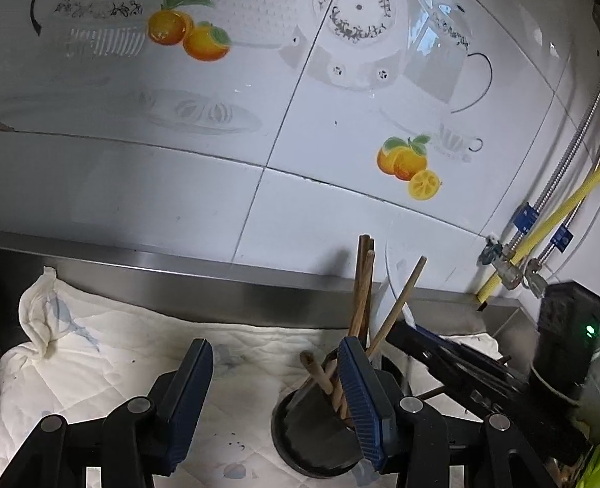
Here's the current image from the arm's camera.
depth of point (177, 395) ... 8 cm.
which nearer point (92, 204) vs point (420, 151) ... Point (92, 204).
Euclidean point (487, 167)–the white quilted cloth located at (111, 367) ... 50 cm.
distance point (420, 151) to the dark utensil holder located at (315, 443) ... 30 cm.
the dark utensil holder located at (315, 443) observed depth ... 24 cm.
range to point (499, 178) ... 35 cm.
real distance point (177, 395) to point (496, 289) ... 63 cm.
